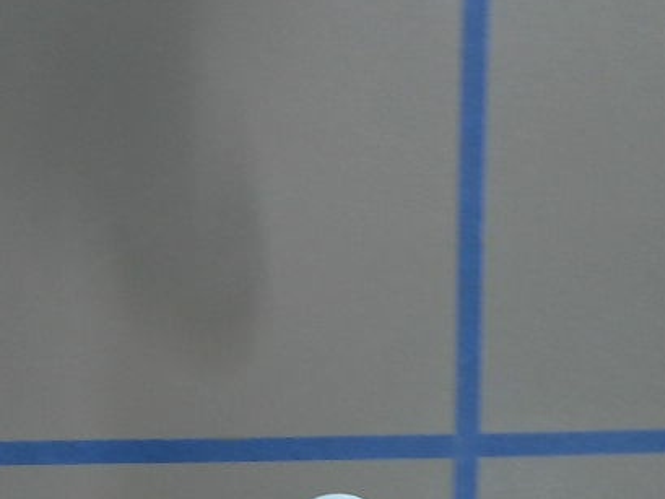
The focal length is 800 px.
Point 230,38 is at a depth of 309 mm.
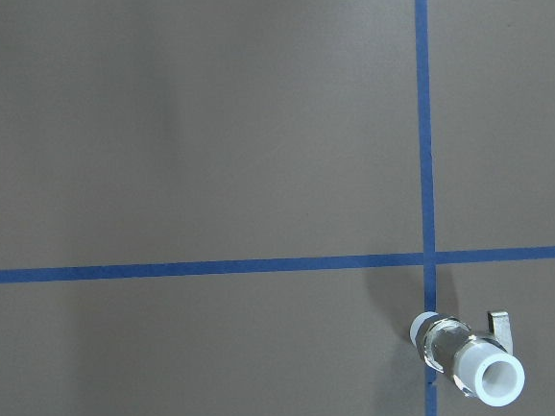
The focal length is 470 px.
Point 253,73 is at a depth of 375 mm.
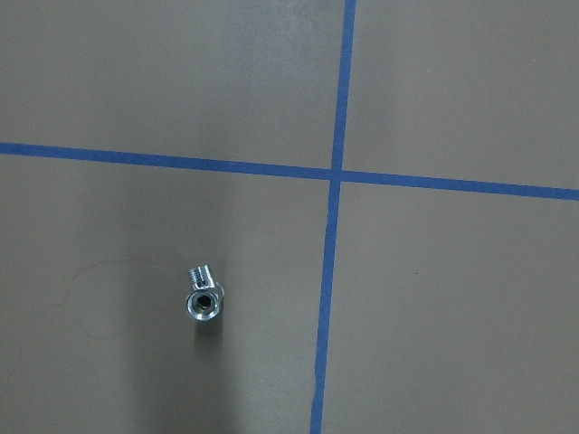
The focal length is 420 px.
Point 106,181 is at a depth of 376 mm.
